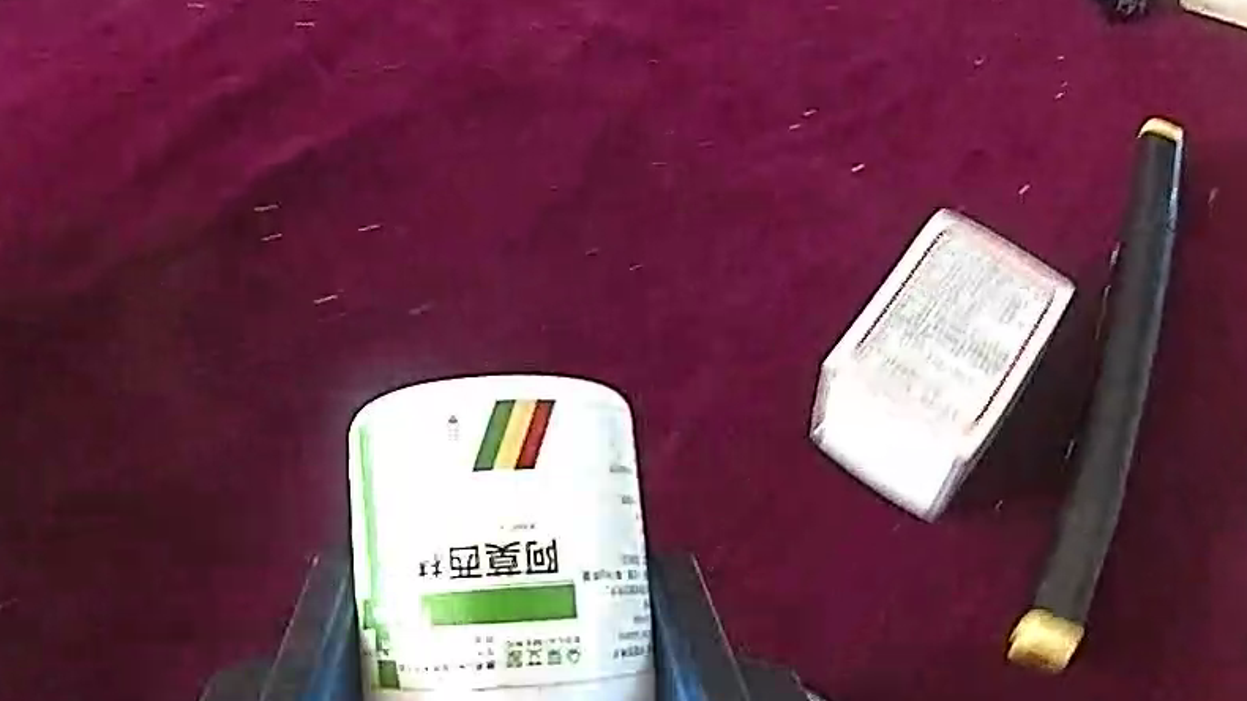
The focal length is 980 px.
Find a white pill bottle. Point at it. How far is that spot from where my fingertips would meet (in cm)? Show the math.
Where the fingertips would meet: pixel (508, 612), depth ≈ 12.9 cm
White pill bottle: pixel (499, 512), depth ≈ 10.0 cm
Ahead = object depth − fingertip depth = 10.0 − 12.9 = -2.9 cm
Right of the fingertips ≈ -0.1 cm
Down from the fingertips ≈ -1.9 cm
Distance = √(ahead² + right² + down²) = √((-2.9)² + (-0.1)² + (-1.9)²) = 3.5 cm
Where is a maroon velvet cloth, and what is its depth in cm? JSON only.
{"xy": [245, 127], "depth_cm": 29.1}
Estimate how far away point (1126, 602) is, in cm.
16.4
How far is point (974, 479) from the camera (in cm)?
18.6
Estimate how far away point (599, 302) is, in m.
0.23
